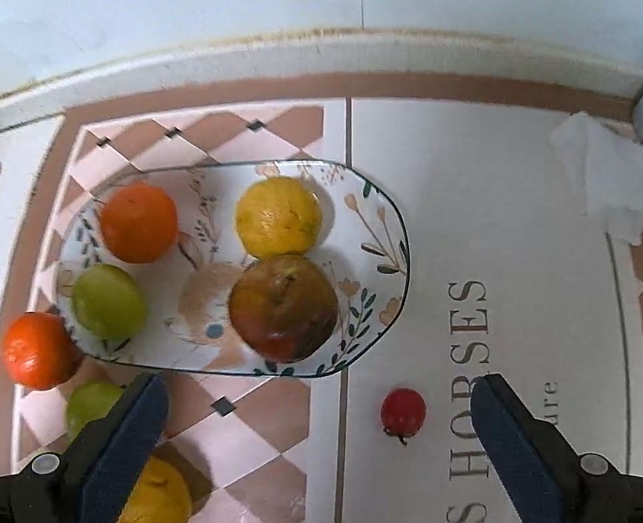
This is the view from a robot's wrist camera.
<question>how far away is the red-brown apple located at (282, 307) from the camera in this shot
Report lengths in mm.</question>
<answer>224 mm</answer>
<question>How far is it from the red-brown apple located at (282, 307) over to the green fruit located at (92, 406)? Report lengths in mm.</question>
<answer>148 mm</answer>
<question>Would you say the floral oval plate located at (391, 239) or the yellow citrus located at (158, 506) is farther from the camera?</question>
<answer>the floral oval plate</answer>
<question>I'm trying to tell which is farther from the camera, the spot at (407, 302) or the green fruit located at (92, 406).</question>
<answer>the spot at (407, 302)</answer>
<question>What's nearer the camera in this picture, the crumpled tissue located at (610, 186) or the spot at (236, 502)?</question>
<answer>the spot at (236, 502)</answer>
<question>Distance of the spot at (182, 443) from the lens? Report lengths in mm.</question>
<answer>260 mm</answer>
